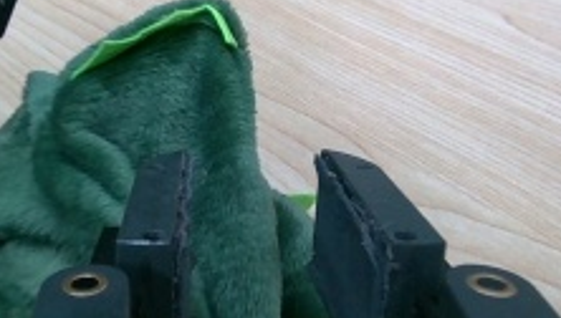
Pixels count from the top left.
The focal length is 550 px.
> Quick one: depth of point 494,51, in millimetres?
Somewhere near 248 mm.
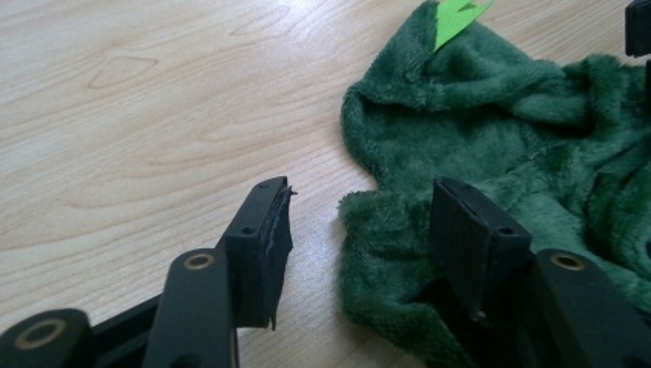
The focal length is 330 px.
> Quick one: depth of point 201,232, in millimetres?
Somewhere near 125 mm.
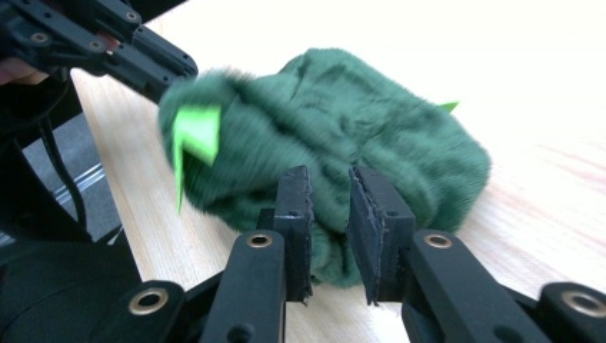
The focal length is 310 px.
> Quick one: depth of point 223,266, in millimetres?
Somewhere near 193 mm.
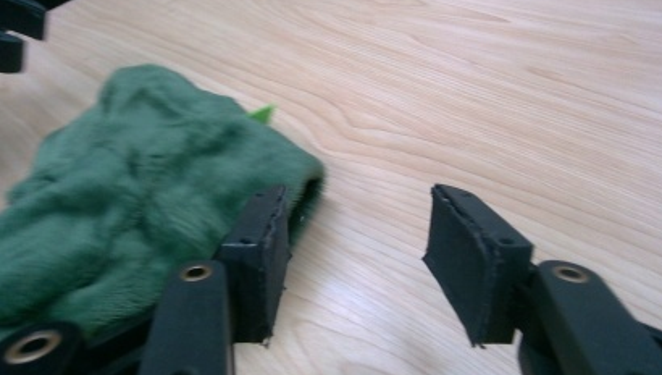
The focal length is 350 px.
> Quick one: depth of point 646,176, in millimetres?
Somewhere near 175 mm.
